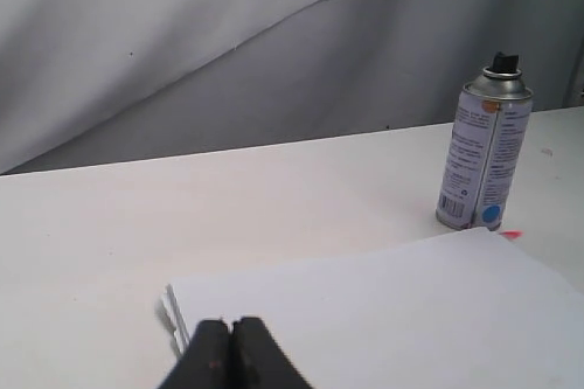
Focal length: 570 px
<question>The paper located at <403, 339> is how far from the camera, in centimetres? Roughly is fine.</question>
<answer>42</answer>
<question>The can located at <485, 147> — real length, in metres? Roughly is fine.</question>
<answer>0.16</answer>
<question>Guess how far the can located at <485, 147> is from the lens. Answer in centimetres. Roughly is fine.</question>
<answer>53</answer>
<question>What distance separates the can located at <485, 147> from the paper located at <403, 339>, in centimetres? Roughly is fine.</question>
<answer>22</answer>
